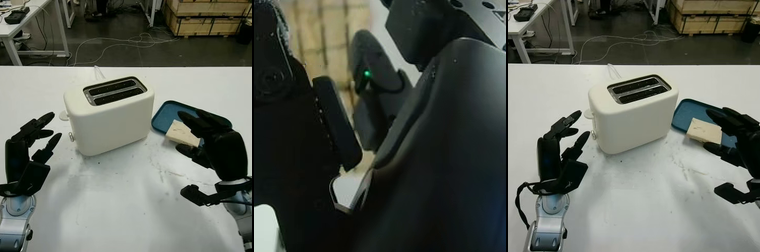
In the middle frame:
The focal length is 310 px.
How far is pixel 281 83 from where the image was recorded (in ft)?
0.238

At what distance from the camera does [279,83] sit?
0.238ft

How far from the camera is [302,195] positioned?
0.226ft

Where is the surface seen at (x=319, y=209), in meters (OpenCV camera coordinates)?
(-0.014, 0.019, 0.069)

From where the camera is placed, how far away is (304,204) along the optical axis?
0.069 m

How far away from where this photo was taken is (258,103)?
71 mm

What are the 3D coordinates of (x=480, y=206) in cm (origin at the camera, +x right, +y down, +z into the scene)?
(1.7, 1.4, 5.5)

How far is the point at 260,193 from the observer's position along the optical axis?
0.068m

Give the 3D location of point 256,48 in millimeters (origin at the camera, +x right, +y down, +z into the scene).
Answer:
(-31, -19, 74)

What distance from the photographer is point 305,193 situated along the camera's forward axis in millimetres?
69

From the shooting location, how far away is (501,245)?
0.054 metres

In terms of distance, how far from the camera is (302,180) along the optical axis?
7.0cm
